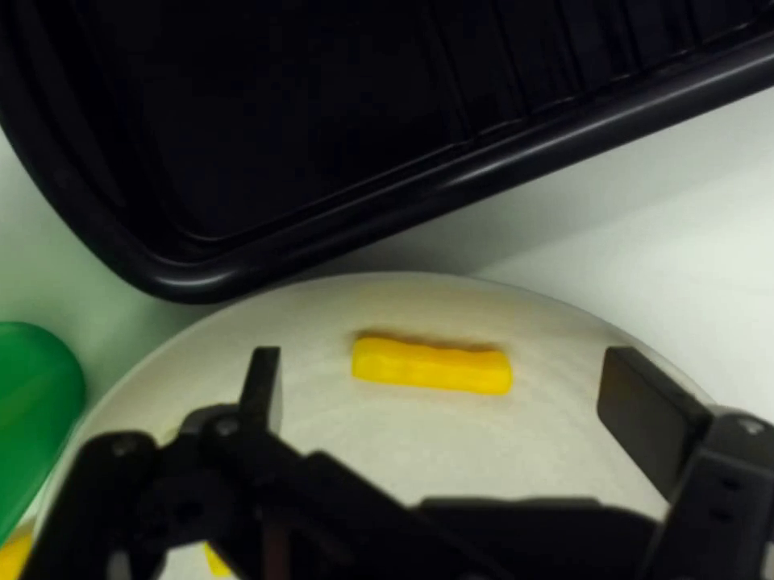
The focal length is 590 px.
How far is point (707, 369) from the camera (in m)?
0.205
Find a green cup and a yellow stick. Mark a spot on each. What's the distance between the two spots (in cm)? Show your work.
Green cup: at (27, 403), depth ≈ 17.9 cm
Yellow stick: at (433, 367), depth ≈ 19.8 cm
Offset across the image ≈ 12.7 cm
Depth offset = 19.8 - 17.9 = 1.9 cm
Straight-line distance = √(offset across the image² + depth offset²) = √(12.7² + 1.9²) = 12.8 cm
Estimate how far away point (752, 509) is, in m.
0.086
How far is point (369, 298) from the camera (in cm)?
18.8
